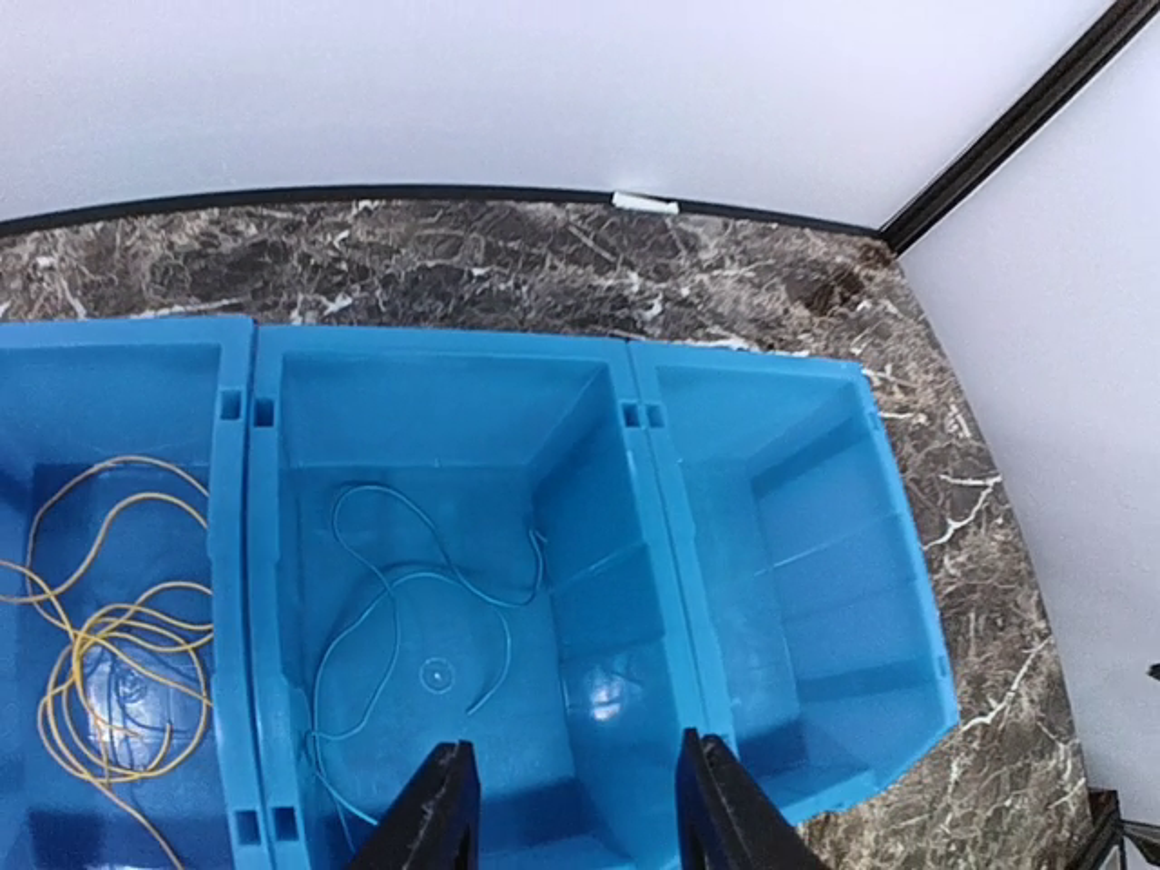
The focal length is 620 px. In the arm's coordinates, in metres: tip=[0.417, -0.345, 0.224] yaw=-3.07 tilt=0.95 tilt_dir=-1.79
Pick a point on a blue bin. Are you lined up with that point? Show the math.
Blue bin: at (501, 439)
Where the gripper would land if it went straight down: (415, 742)
Gap right in the image ≈ 0.028 m
Gap up in the image ≈ 0.147 m
Image right, in the arm's axes = (cos(yaw), sin(yaw)) = (cos(-3.07), sin(-3.07)) = (-0.997, -0.072)
Image up, in the arm's axes = (-sin(yaw), cos(yaw)) = (0.072, -0.997)
Move = gap right · image right + gap up · image up = 0.028 · (-0.997, -0.072) + 0.147 · (0.072, -0.997) = (-0.017, -0.149) m
Target = tip + move = (0.417, -0.345) + (-0.017, -0.149) = (0.400, -0.494) m
Length of the move = √((-0.017)² + (-0.149)²) = 0.150 m
Lined up (within 0.02 m)? 0.150 ≥ 0.02, so no
